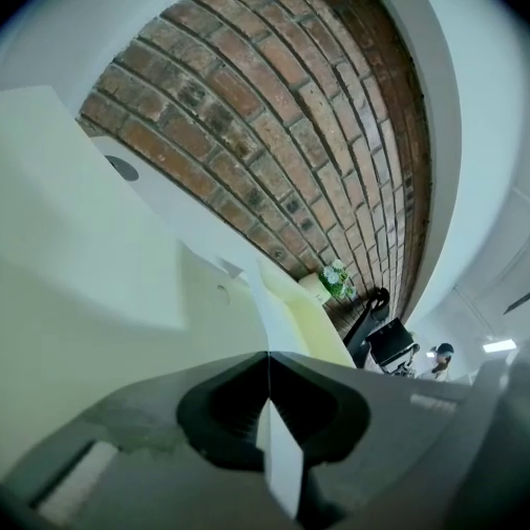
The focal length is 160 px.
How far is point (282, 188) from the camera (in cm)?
34.4
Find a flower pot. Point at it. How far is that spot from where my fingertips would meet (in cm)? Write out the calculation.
Where the fingertips would meet: pixel (272, 342), depth ≈ 11.0 cm
Flower pot: pixel (312, 283), depth ≈ 52.2 cm
Forward = object depth - fingertip depth = 52.2 - 11.0 = 41.2 cm
Right of the fingertips ≈ 16.2 cm
Down from the fingertips ≈ -0.6 cm
Straight-line distance = √(forward² + right² + down²) = √(41.2² + 16.2² + (-0.6)²) = 44.3 cm
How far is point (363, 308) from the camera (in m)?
1.013
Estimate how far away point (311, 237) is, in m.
0.466
